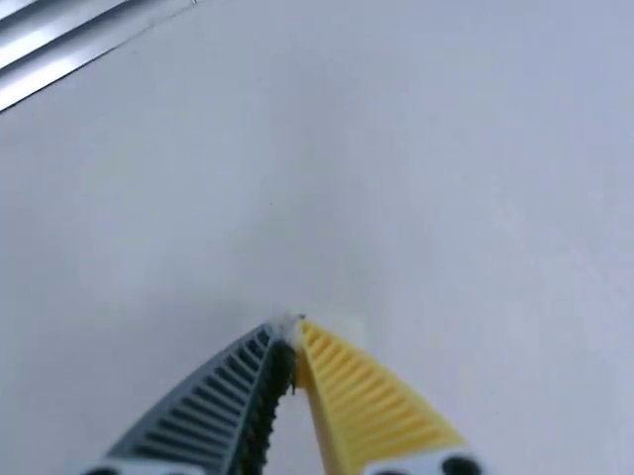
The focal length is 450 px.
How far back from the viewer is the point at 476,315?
6.93 inches

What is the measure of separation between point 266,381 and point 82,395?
0.12m

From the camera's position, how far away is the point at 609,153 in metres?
0.19

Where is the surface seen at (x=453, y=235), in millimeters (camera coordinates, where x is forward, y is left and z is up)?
(190, -57, 2)

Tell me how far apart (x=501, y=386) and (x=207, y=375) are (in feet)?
0.38

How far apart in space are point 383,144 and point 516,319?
9.5cm

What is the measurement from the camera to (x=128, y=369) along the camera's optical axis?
0.594 feet

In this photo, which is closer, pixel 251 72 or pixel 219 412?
pixel 219 412

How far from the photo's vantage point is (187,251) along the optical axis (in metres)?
0.20

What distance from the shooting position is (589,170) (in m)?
0.19

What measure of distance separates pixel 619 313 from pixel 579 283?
1.7 centimetres

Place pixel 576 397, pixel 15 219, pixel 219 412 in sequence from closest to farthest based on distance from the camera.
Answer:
pixel 219 412, pixel 576 397, pixel 15 219

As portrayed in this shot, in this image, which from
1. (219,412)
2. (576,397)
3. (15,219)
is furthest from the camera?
(15,219)

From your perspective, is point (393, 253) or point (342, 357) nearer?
point (342, 357)

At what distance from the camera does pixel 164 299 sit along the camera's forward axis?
191 millimetres

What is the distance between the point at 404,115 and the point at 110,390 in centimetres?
17.7

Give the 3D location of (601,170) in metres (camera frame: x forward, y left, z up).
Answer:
(0.191, -0.121, 0.029)

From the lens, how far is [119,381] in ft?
0.59

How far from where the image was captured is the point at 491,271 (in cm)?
18.2

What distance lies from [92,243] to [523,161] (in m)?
0.20

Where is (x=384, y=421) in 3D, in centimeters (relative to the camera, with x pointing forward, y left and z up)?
(8.9, -1.3, -3.6)

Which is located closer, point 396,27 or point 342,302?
point 342,302

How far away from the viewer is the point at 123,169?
217 mm
